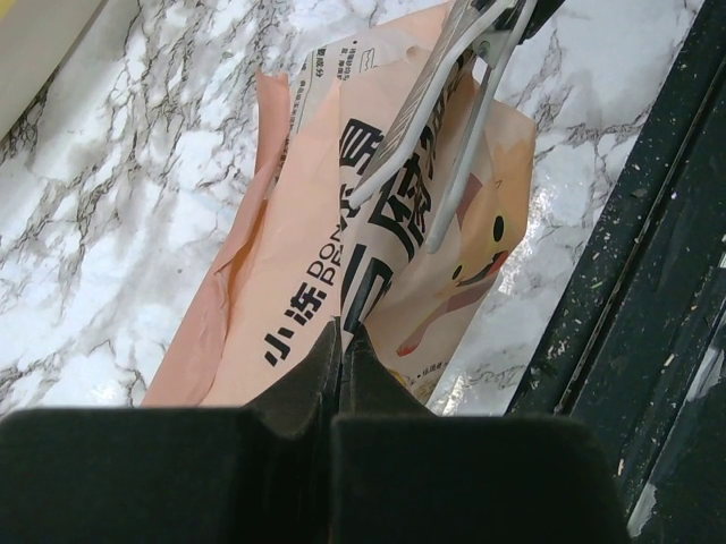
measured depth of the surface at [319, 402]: 8 centimetres
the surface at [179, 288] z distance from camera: 29 centimetres
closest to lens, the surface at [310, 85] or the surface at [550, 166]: the surface at [310, 85]
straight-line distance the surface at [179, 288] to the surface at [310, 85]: 16 centimetres
